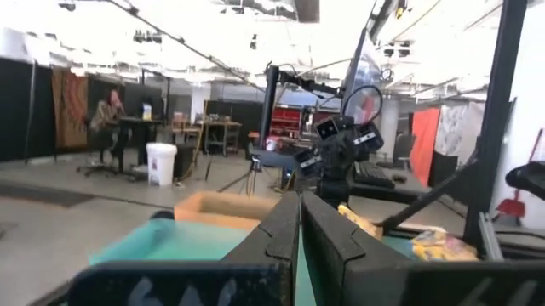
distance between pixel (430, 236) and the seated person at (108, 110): 501.9 cm
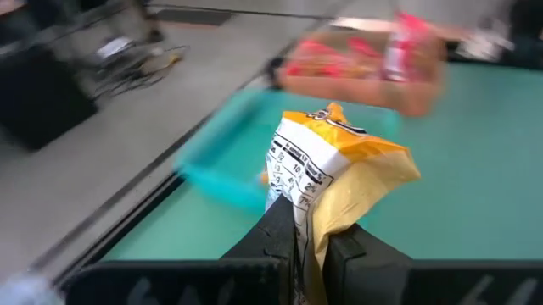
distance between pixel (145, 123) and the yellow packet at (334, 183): 227.8 cm
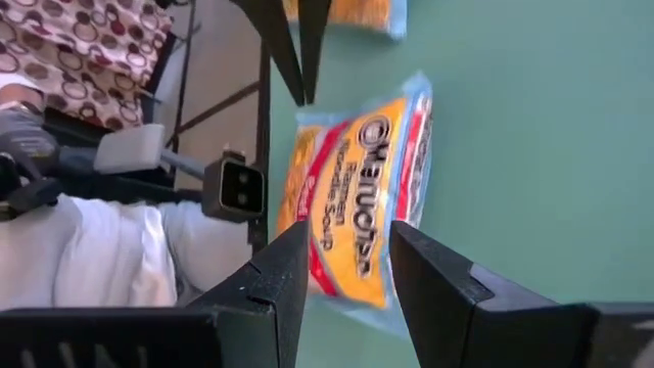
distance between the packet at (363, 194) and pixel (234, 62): 204.3 cm
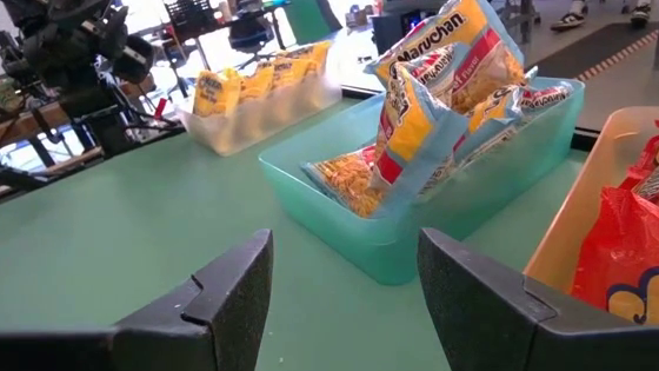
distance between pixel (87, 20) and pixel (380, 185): 45.3 cm
